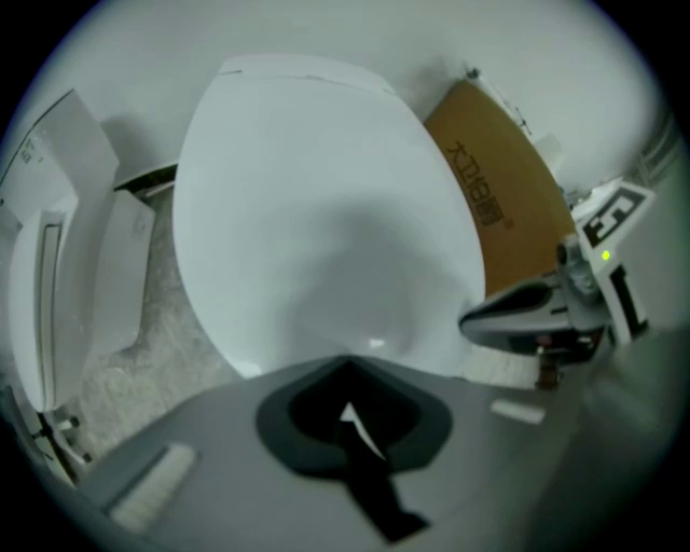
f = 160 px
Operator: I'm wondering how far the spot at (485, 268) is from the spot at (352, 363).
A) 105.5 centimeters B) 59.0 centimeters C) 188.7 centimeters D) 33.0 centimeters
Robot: B)
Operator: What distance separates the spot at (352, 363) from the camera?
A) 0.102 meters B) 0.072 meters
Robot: A)
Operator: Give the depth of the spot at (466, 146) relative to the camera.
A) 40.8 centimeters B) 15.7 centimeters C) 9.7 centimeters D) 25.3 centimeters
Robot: A)
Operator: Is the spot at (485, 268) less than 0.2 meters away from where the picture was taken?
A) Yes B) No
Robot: B)
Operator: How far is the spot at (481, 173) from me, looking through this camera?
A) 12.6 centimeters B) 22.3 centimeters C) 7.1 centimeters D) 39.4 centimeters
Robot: D)
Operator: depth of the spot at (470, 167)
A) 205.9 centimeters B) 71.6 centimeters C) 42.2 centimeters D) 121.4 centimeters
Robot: C)
